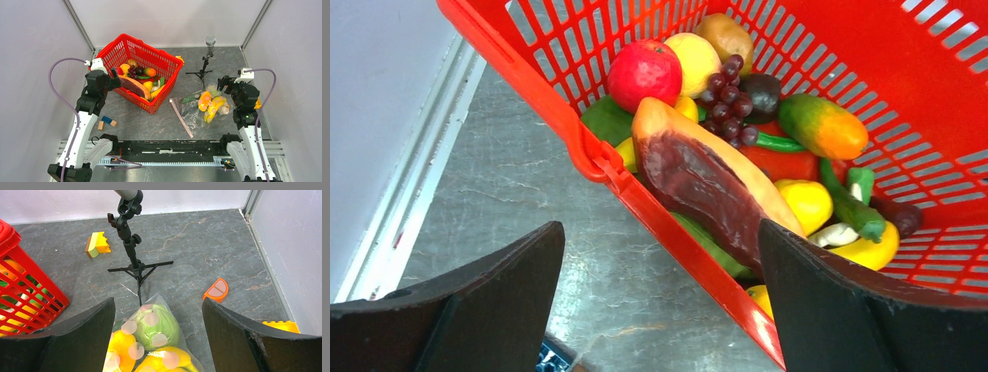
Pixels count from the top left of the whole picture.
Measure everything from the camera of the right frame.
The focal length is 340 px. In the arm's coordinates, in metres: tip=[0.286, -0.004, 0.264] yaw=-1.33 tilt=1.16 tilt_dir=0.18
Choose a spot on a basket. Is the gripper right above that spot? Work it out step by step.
Basket: pixel (564, 116)
Where the gripper would land: (654, 235)
Offset right in the picture ≈ -0.047 m
Offset up in the picture ≈ 0.057 m
Picture right, in the arm's axes = (cos(yaw), sin(yaw)) = (cos(-1.33), sin(-1.33)) = (0.238, -0.971)
Picture up, in the arm's axes = (-sin(yaw), cos(yaw)) = (0.971, 0.238)
Move = offset right · picture right + offset up · picture up = -0.047 · (0.238, -0.971) + 0.057 · (0.971, 0.238) = (0.044, 0.059) m
New position = tip + move = (0.286, -0.004) + (0.044, 0.059) = (0.330, 0.055) m
Distance to move = √(0.044² + 0.059²) = 0.074 m
Lined up (within 0.02 m)? 0.074 ≥ 0.02, so no
